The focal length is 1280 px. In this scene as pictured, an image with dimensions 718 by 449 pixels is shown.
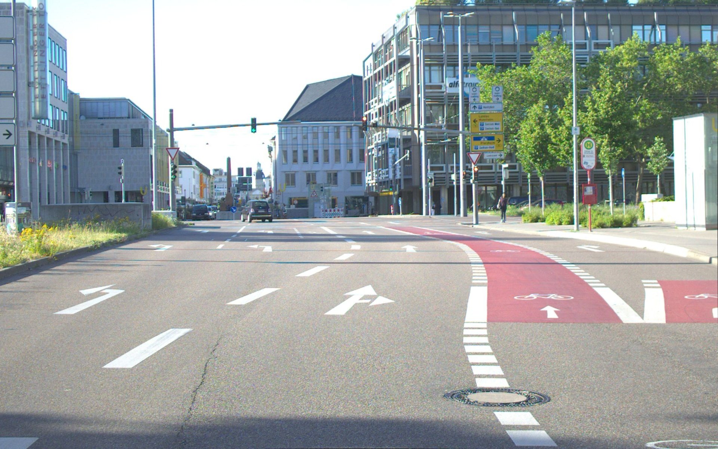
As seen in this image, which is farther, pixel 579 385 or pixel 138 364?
pixel 138 364

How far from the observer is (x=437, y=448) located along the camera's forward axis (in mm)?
7725

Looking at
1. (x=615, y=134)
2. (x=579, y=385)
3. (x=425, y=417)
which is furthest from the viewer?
(x=615, y=134)

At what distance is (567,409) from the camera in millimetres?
9160

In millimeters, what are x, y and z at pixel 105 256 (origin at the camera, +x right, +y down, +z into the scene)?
(-5399, 789, 27581)

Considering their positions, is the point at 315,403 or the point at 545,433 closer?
the point at 545,433

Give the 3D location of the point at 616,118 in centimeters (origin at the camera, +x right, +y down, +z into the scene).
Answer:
(1120, -436, 5534)

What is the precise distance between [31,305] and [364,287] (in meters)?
5.27

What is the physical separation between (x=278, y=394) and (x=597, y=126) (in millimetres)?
47618

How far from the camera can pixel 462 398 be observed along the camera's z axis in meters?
9.64

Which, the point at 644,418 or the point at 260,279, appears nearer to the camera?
the point at 644,418

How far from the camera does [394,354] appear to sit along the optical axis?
11962 mm

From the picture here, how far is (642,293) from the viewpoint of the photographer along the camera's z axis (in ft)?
59.7

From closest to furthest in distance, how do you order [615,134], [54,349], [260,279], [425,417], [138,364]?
[425,417], [138,364], [54,349], [260,279], [615,134]

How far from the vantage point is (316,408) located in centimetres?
906

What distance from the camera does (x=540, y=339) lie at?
1302 centimetres

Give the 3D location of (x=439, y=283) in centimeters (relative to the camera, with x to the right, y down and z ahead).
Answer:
(132, 101, 2037)

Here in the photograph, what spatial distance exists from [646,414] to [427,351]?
11.3 feet

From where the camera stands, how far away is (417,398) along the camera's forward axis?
9.52 meters

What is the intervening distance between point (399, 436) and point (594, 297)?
32.9 ft

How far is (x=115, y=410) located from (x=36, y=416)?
0.54 metres

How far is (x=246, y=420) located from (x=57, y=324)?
614 cm

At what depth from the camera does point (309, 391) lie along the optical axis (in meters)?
9.70
